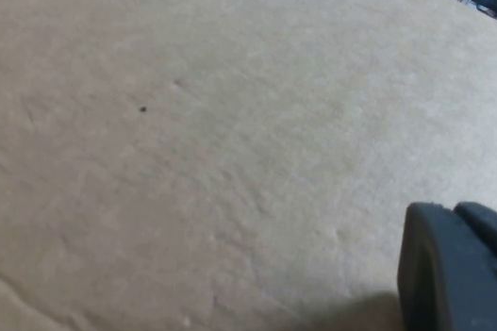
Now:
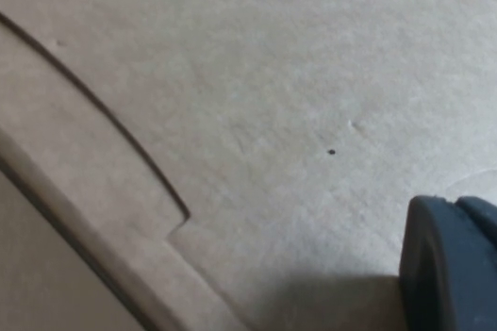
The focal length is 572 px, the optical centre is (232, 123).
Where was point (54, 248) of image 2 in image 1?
out of view
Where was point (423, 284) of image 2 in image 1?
on the gripper
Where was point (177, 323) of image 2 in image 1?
out of view
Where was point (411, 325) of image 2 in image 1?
on the gripper
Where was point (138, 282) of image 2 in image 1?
out of view
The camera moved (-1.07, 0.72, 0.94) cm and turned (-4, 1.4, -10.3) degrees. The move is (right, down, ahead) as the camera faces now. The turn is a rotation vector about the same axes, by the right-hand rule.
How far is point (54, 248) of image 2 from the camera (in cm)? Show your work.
Match in image 1: out of view, so can't triangulate
Estimated depth ≈ 10.1 cm
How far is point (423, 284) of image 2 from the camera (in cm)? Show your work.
Match in image 1: it moves with the camera, so can't triangulate
Estimated depth ≈ 10.0 cm
